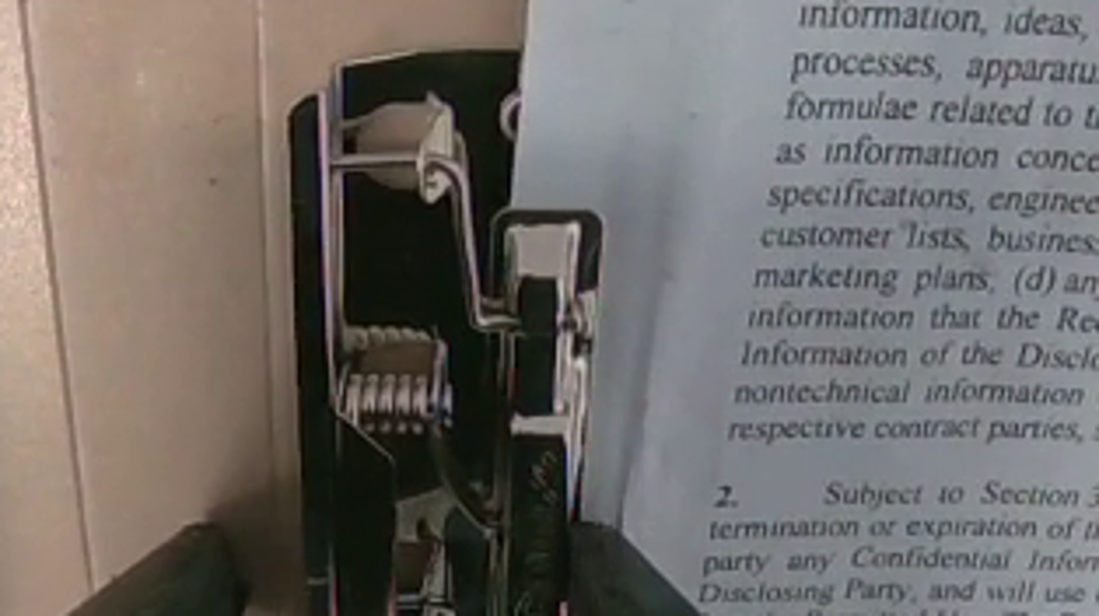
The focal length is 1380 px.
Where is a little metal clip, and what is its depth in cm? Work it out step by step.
Pixel: (442, 306)
Opposite edges: (304, 493), (574, 485)
Span in the image = sqrt((574 - 304)**2 + (493 - 485)**2) = 270 px
True span ~ 2.8 cm
Distance from the camera = focal length * true span / span in the image = 1380 * 2.8 / 270 = 14.3 cm
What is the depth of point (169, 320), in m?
0.139
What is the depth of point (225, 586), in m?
0.134
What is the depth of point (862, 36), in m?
0.130
